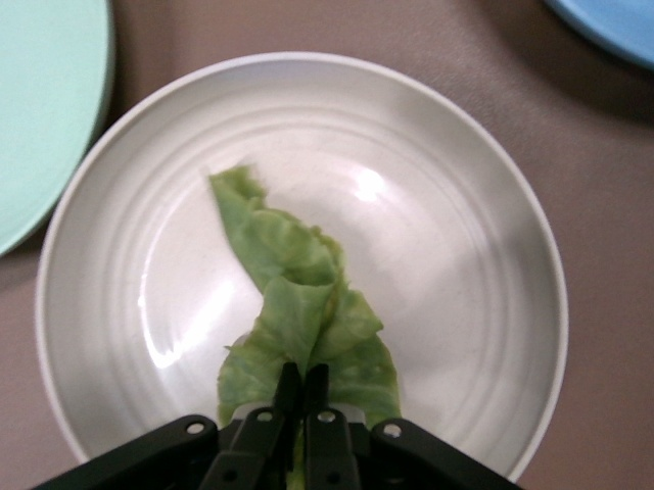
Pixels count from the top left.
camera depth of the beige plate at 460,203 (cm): 15.3
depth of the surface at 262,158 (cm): 16.1
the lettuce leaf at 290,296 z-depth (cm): 14.5
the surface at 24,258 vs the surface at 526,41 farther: surface at 24,258
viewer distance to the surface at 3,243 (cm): 15.8
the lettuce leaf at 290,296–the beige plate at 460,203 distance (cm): 7.4
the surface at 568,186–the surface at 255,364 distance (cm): 14.0
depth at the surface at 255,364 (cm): 15.0
